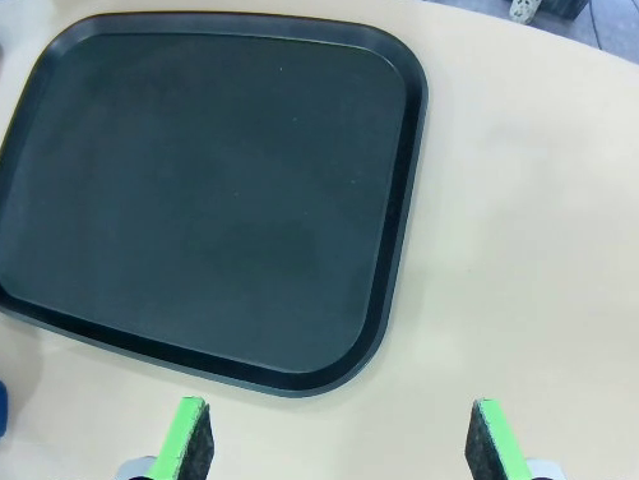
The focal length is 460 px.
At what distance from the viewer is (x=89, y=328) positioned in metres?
0.305

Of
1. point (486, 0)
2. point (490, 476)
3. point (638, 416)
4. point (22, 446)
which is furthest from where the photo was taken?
point (486, 0)

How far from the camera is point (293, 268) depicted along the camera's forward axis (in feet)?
0.994

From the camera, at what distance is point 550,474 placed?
0.305ft

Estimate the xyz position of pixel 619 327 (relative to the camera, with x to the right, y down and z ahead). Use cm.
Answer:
(21.5, 6.0, 27.9)

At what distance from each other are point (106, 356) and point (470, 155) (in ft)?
0.982

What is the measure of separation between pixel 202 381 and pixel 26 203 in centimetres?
21.3

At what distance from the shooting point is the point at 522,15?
1.229 m

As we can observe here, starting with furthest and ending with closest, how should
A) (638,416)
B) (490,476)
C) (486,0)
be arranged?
(486,0) > (638,416) > (490,476)

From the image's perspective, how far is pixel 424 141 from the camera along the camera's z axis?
1.043ft

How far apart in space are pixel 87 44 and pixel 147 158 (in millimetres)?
148

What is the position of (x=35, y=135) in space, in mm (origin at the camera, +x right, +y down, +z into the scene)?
(-249, -94, 346)

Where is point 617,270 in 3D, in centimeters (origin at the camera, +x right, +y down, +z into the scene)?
(21.7, 1.9, 28.7)

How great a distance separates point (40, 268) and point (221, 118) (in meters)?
0.186

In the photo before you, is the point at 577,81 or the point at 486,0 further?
the point at 486,0

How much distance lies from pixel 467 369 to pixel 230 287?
16.7 centimetres

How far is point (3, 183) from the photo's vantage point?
0.336 metres

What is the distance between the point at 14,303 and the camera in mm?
315

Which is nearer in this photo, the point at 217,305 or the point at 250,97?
the point at 217,305

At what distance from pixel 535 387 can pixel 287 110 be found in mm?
260

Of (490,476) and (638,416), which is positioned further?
(638,416)

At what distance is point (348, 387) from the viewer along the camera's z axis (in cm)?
28.9

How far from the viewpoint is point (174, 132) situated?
331 mm
